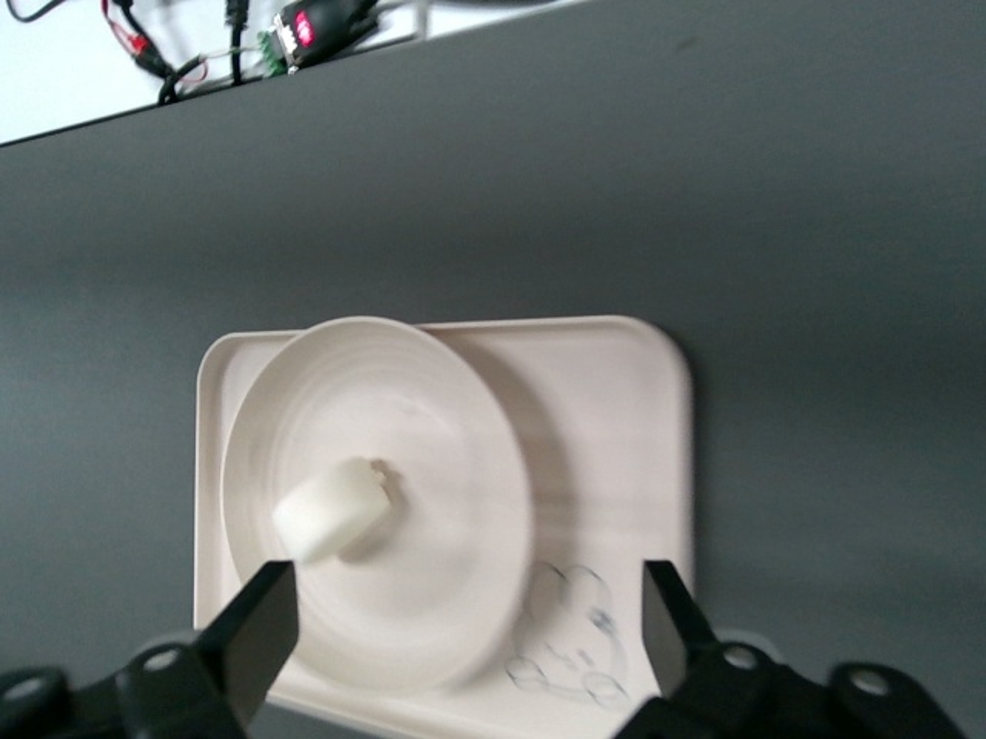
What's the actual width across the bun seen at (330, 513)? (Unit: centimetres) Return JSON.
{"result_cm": 6}
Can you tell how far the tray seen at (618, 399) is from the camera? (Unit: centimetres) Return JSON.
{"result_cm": 28}
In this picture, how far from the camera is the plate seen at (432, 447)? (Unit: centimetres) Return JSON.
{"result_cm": 32}
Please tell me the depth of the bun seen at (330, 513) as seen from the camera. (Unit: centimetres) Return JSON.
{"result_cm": 31}
